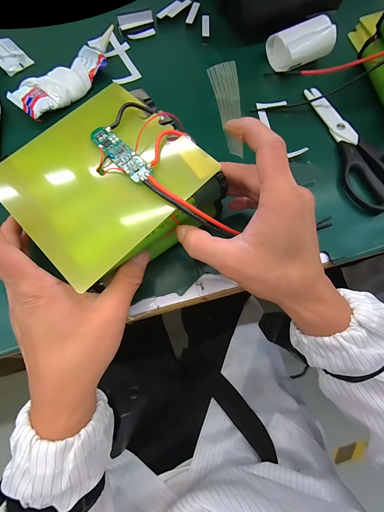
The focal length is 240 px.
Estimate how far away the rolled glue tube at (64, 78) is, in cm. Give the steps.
Edge pixels: (6, 96), (113, 28)
True span ≈ 16.6 cm
Apparent span = √((113 - 6)² + (96 - 28)²) = 127 px
Depth = focal length · true span / apparent span = 240 · 16.6 / 127 = 31.4 cm
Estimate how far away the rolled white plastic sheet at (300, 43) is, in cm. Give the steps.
Edge pixels: (267, 58), (336, 29)
True span ≈ 10.3 cm
Apparent span = √((336 - 267)² + (58 - 29)²) = 75 px
Depth = focal length · true span / apparent span = 240 · 10.3 / 75 = 33.0 cm
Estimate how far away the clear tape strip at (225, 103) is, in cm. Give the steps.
Edge pixels: (218, 63), (242, 158)
True span ≈ 7.1 cm
Apparent span = √((242 - 218)² + (158 - 63)²) = 98 px
Depth = focal length · true span / apparent span = 240 · 7.1 / 98 = 17.4 cm
